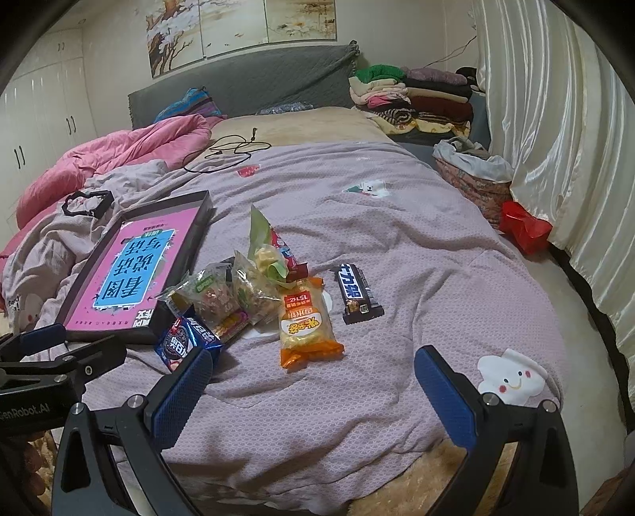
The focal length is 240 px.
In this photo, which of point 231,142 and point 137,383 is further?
point 231,142

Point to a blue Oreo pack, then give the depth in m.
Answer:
[187, 337], 0.191 m

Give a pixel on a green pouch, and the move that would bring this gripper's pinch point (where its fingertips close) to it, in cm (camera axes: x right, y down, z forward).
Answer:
(260, 232), offset (-5.9, -8.4, 12.5)

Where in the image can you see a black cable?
(226, 153)

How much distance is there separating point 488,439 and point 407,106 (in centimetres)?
180.0

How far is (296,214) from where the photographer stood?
360mm

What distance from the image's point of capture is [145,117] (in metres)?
1.512

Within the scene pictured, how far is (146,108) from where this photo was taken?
4.797 ft

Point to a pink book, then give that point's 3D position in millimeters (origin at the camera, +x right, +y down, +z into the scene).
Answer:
(135, 270), at (-277, -11, 302)

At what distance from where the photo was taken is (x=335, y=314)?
0.793 ft

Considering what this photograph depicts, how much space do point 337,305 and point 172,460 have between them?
0.228 meters

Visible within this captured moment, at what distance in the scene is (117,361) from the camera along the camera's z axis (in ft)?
0.348

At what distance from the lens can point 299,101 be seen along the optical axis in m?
1.624

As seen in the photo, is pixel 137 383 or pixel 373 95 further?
pixel 373 95

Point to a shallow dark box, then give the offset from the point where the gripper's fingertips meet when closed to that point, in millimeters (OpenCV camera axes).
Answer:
(175, 262), offset (-175, -55, 138)

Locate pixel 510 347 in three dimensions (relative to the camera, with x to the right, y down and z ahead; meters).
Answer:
(0.202, 0.073, 0.184)

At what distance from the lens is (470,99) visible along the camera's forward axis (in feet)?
3.750

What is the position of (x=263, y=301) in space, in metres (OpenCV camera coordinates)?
(-0.047, 0.021, 0.218)

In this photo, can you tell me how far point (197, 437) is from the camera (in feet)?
0.518

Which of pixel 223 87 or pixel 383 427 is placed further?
pixel 223 87

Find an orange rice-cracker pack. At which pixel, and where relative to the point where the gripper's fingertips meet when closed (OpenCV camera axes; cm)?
(306, 324), offset (-0.8, 0.3, 7.4)

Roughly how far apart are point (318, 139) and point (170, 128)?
65.9cm

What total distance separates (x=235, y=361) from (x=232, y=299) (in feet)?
0.200
